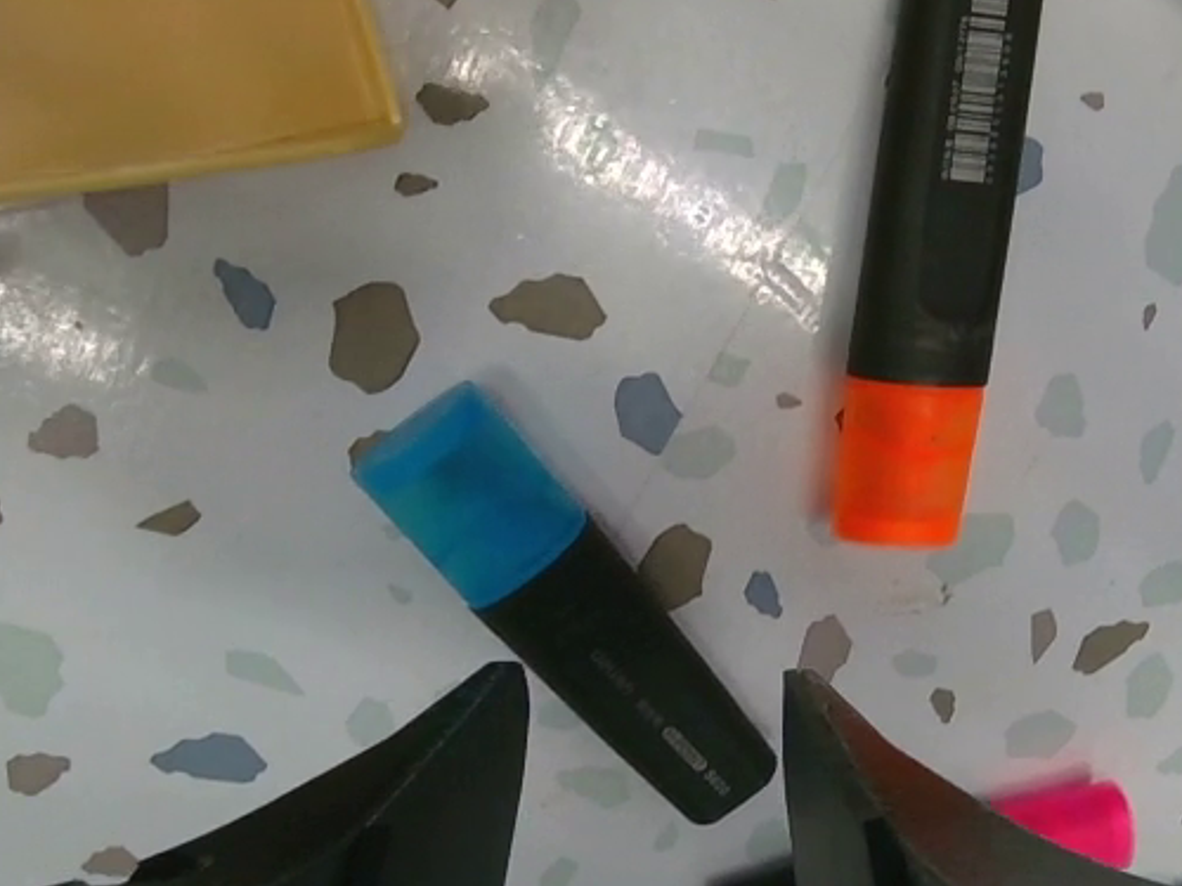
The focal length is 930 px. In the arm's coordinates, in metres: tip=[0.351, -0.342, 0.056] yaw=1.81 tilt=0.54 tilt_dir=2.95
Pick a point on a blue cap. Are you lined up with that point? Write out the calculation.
Blue cap: at (459, 483)
Spot straight below the gripper: (624, 625)
Error right in the image ≈ -0.027 m
Error up in the image ≈ 0.029 m
Image right, in the arm's axes = (cos(yaw), sin(yaw)) = (cos(1.81), sin(1.81)) = (-0.237, 0.972)
Image up, in the arm's axes = (-sin(yaw), cos(yaw)) = (-0.972, -0.237)
Move = error right × image right + error up × image up = -0.027 × (-0.237, 0.972) + 0.029 × (-0.972, -0.237) = (-0.022, -0.033) m
New position = tip + move = (0.351, -0.342) + (-0.022, -0.033) = (0.329, -0.375) m
Distance to move = √((-0.022)² + (-0.033)²) = 0.040 m
Lined up (within 0.02 m)? 0.040 ≥ 0.02, so no
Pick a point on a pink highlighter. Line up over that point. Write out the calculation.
Pink highlighter: at (1083, 816)
Spot straight below the gripper: (624, 625)
Error right in the image ≈ 0.112 m
Error up in the image ≈ -0.065 m
Image right, in the arm's axes = (cos(yaw), sin(yaw)) = (cos(1.81), sin(1.81)) = (-0.237, 0.972)
Image up, in the arm's axes = (-sin(yaw), cos(yaw)) = (-0.972, -0.237)
Move = error right × image right + error up × image up = 0.112 × (-0.237, 0.972) + (-0.065) × (-0.972, -0.237) = (0.037, 0.124) m
New position = tip + move = (0.351, -0.342) + (0.037, 0.124) = (0.388, -0.218) m
Distance to move = √(0.037² + 0.124²) = 0.129 m
Lined up before moving (within 0.02 m)? 0.129 ≥ 0.02, so no
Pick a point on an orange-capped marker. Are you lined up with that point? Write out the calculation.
Orange-capped marker: at (968, 24)
Spot straight below the gripper: (624, 625)
Error right in the image ≈ 0.059 m
Error up in the image ≈ 0.101 m
Image right, in the arm's axes = (cos(yaw), sin(yaw)) = (cos(1.81), sin(1.81)) = (-0.237, 0.972)
Image up, in the arm's axes = (-sin(yaw), cos(yaw)) = (-0.972, -0.237)
Move = error right × image right + error up × image up = 0.059 × (-0.237, 0.972) + 0.101 × (-0.972, -0.237) = (-0.112, 0.033) m
New position = tip + move = (0.351, -0.342) + (-0.112, 0.033) = (0.239, -0.309) m
Distance to move = √((-0.112)² + 0.033²) = 0.117 m
Lined up (within 0.02 m)? 0.117 ≥ 0.02, so no
